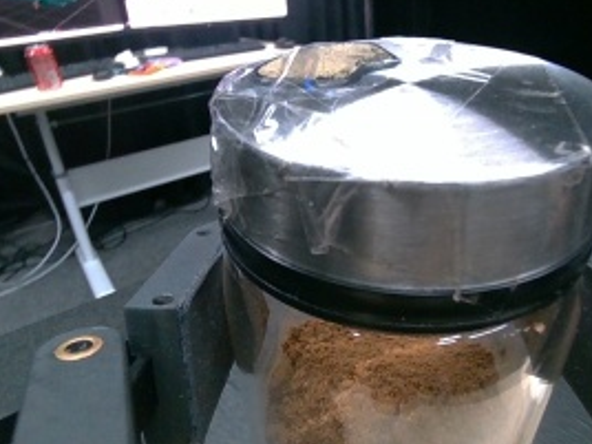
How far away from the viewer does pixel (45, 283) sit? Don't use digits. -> One hundred seventy-three centimetres.
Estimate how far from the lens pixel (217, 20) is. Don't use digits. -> One hundred seventy-two centimetres.
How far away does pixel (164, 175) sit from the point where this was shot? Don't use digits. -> One hundred eighty-six centimetres.
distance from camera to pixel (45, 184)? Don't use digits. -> One hundred eighty-seven centimetres.
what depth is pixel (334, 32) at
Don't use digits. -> Two hundred eleven centimetres.
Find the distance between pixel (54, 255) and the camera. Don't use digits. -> One hundred ninety-one centimetres.
